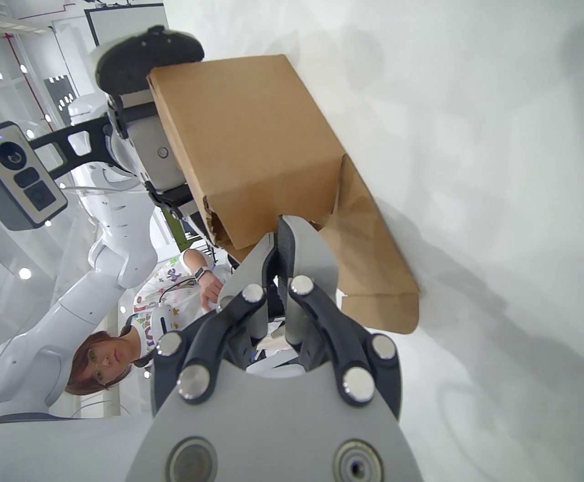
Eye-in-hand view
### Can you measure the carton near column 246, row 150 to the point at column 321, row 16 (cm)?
That's roughly 7.2cm.

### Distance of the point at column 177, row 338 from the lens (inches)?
2.7in, roughly.

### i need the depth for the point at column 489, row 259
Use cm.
Estimated at 7.4cm.

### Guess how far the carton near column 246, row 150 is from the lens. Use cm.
Depth: 10.6cm.

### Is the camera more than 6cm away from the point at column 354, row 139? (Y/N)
Y

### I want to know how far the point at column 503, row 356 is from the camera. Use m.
That's 0.082m.

